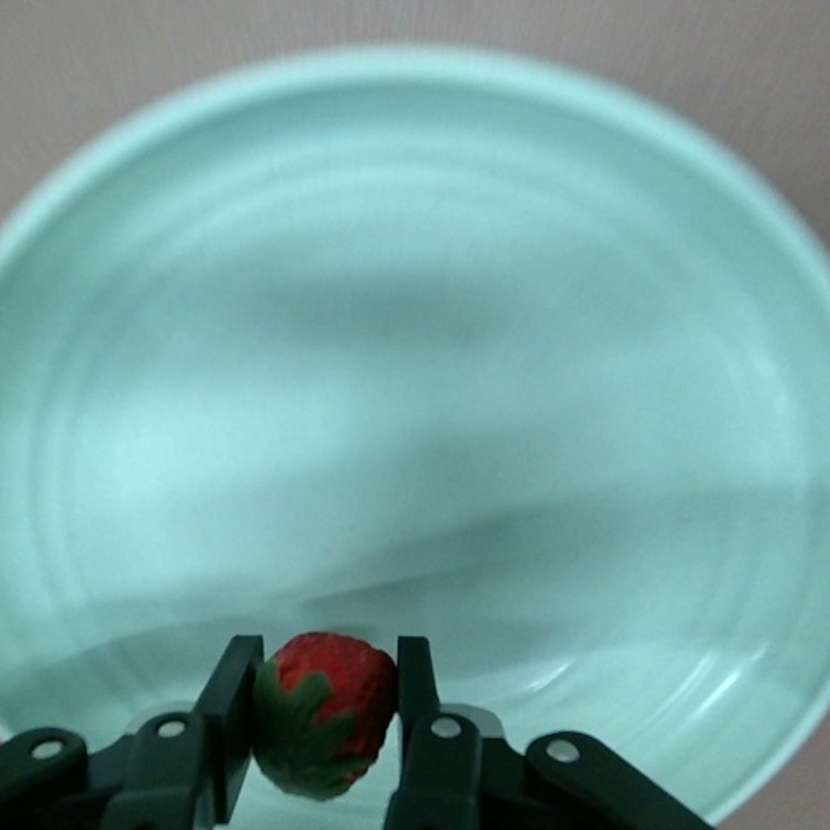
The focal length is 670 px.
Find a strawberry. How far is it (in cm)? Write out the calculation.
Pixel: (322, 708)
Opposite edges: (289, 792), (348, 637)
Size in pixels = sqrt((348 - 289)**2 + (792 - 637)**2) = 166 px
Actual size ~ 3.1 cm
Depth = focal length * actual size / size in pixels = 670 * 3.1 / 166 = 12.5 cm
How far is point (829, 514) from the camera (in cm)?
13.8
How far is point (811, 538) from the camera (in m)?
0.142
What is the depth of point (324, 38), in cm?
12.7
